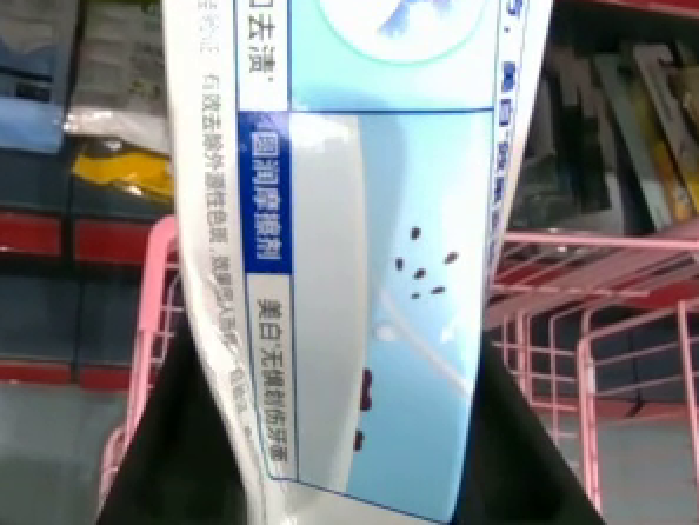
Nearer to camera: the spot at pixel 1,81, or the spot at pixel 643,406? -> The spot at pixel 1,81.
Which is farther from the spot the photo was taken from, the spot at pixel 43,1 or the spot at pixel 102,394? -> The spot at pixel 102,394.
How far into the scene is the spot at pixel 533,220, counting from the camera? -> ~73.0 cm.
hey which is further back, the spot at pixel 613,217 or the spot at pixel 36,464 -> The spot at pixel 36,464.
